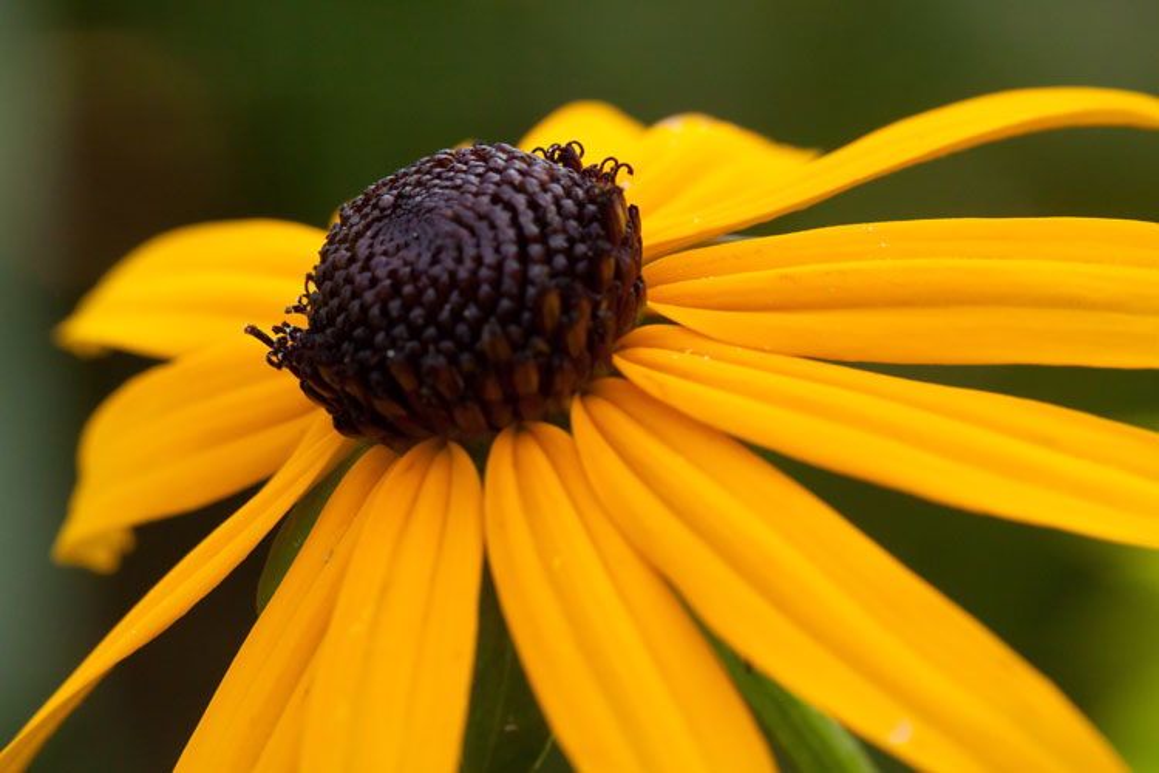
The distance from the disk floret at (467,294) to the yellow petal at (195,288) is 2.7 centimetres.
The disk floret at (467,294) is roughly 1.5 centimetres across.
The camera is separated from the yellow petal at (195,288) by 9.6 centimetres.
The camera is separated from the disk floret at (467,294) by 7.4 centimetres.
